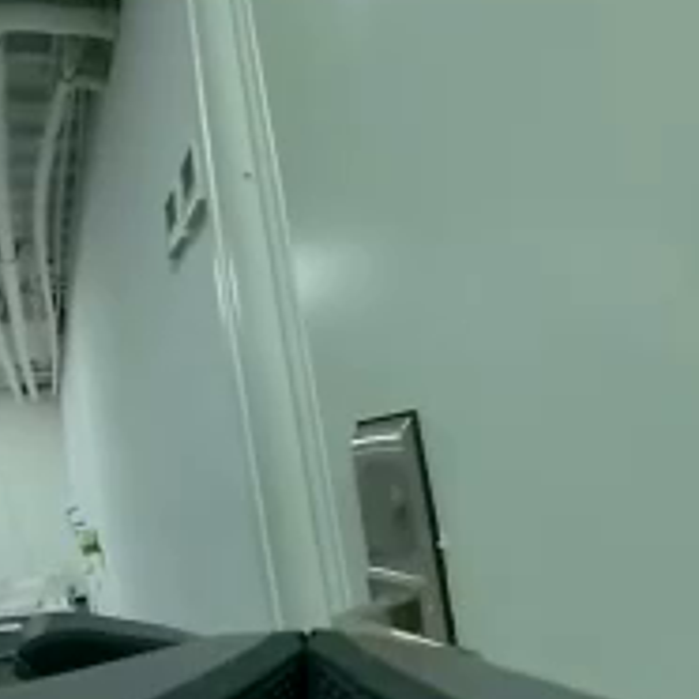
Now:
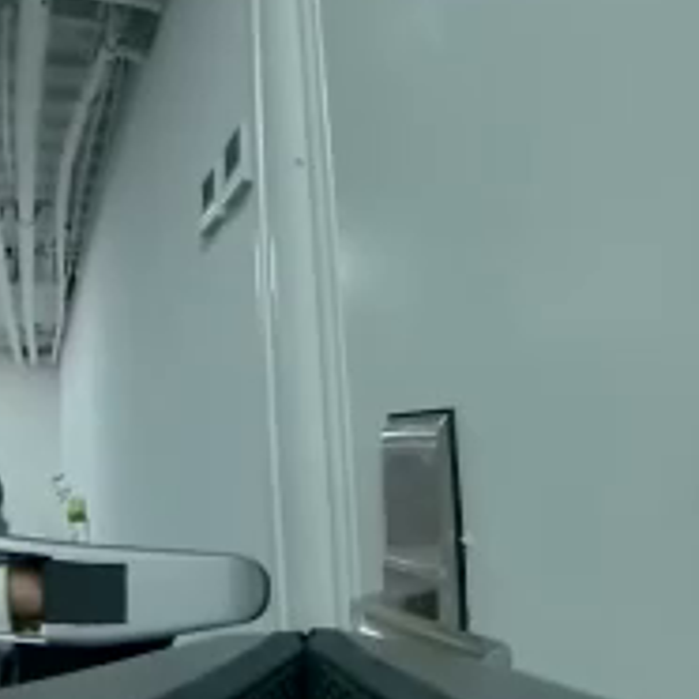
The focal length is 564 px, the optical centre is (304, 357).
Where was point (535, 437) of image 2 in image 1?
[497, 434]
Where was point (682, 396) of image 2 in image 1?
[638, 378]
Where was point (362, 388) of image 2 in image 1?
[331, 398]
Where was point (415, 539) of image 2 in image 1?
[394, 548]
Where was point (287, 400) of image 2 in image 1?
[260, 416]
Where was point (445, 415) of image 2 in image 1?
[408, 417]
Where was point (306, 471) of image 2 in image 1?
[286, 487]
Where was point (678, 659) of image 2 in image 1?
[664, 655]
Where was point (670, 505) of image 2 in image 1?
[639, 494]
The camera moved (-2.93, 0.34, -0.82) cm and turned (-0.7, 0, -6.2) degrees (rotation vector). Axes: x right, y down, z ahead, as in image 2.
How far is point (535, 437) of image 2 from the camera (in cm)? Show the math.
Same point in image 1: (497, 434)
Lens distortion: too large to triangulate
Depth ≈ 28.7 cm
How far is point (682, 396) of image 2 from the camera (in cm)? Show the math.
Same point in image 1: (638, 378)
Lens distortion: too large to triangulate
Depth ≈ 21.3 cm
